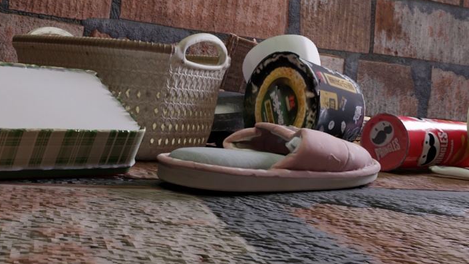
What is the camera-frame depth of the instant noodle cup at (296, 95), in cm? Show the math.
Edges: (245, 86), (365, 102)
Real span across the view ≈ 15.5 cm
Span in pixels = √((365 − 245)² + (102 − 86)²) = 121 px
Focal length ≈ 610 px
Distance = focal length × real span / span in pixels = 610 × 15.5 / 121 = 78.1 cm
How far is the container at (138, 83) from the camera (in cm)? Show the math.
Edges: (17, 61), (229, 62)
Real span across the view ≈ 25.1 cm
Span in pixels = √((229 − 17)² + (62 − 61)²) = 212 px
Distance = focal length × real span / span in pixels = 610 × 25.1 / 212 = 72.2 cm
